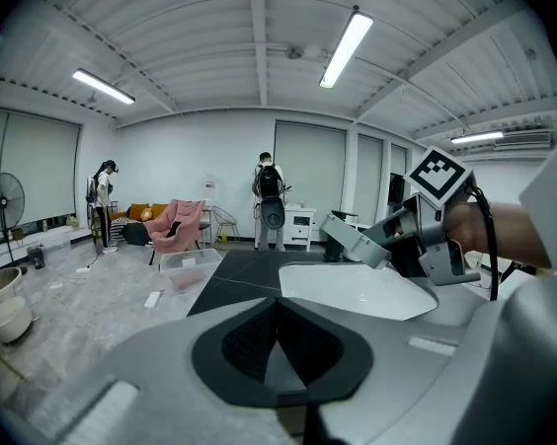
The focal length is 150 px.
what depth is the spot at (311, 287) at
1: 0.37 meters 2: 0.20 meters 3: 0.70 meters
1
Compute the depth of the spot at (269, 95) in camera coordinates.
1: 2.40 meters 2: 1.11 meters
1
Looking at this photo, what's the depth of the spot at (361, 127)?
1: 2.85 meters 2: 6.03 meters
1
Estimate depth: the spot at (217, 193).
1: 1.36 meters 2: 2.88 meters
2
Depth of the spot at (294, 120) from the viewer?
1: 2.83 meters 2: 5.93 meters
1
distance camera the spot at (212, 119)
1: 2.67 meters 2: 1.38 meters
1
